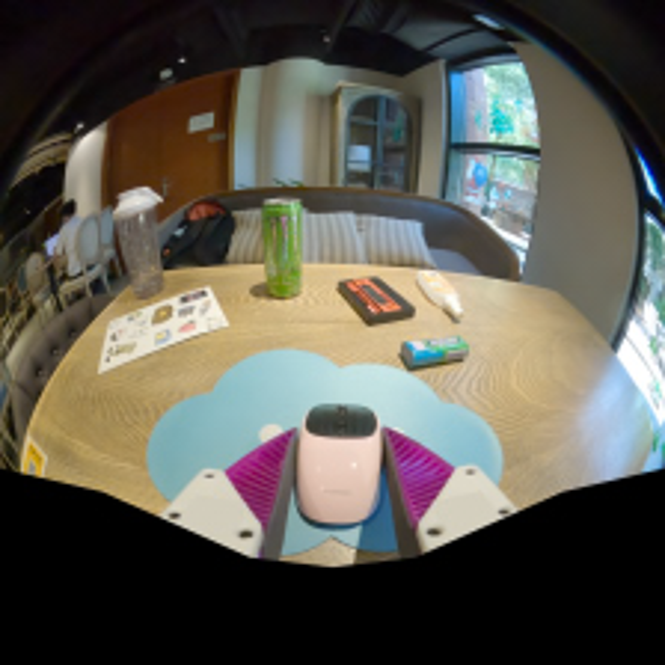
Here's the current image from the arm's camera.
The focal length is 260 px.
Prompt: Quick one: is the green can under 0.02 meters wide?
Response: No

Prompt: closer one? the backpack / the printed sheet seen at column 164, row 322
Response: The printed sheet

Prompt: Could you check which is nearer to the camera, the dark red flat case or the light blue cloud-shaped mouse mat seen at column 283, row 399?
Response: The light blue cloud-shaped mouse mat

